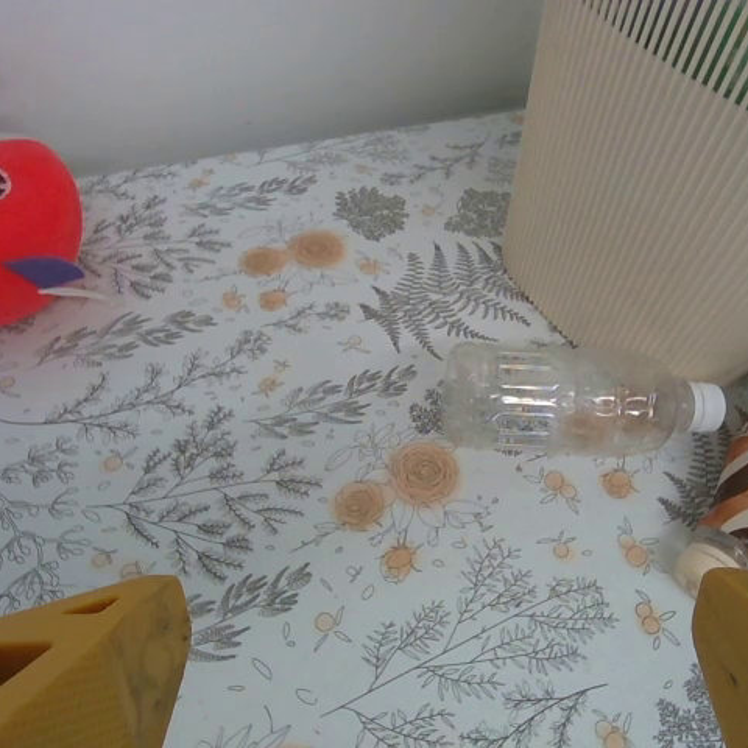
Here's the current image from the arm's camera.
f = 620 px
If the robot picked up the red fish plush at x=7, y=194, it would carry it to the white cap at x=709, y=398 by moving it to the right in the frame.
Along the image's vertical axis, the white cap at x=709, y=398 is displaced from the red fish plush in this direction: down.
